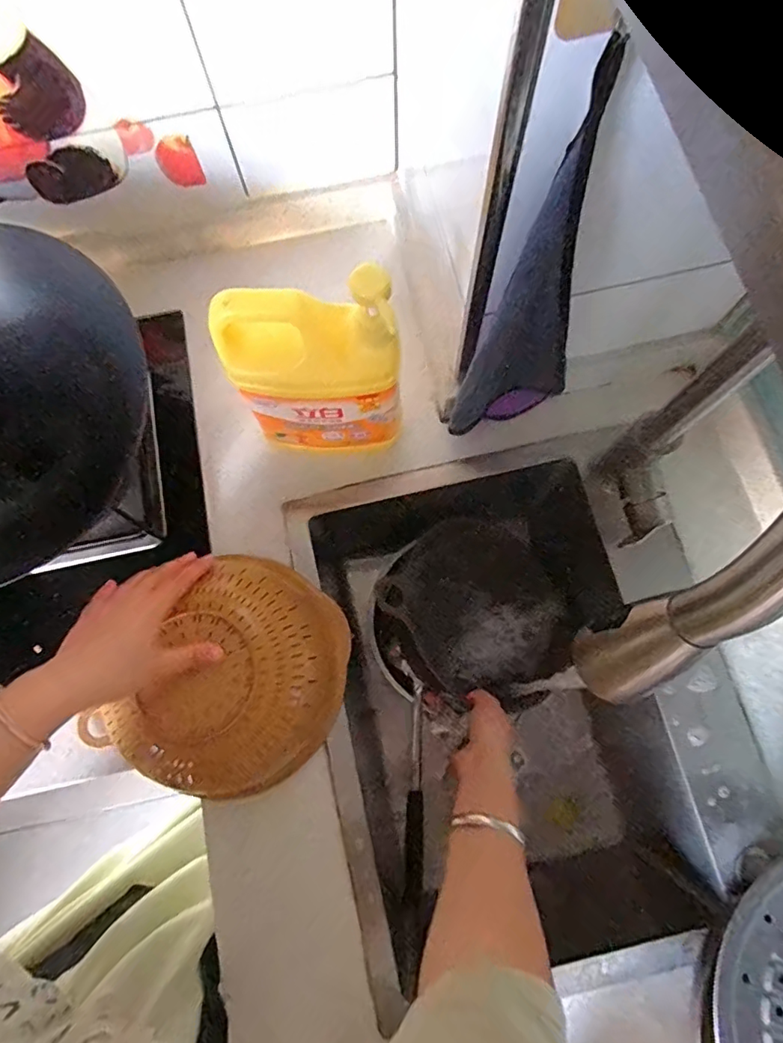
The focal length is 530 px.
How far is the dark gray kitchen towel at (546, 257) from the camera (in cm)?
39.8
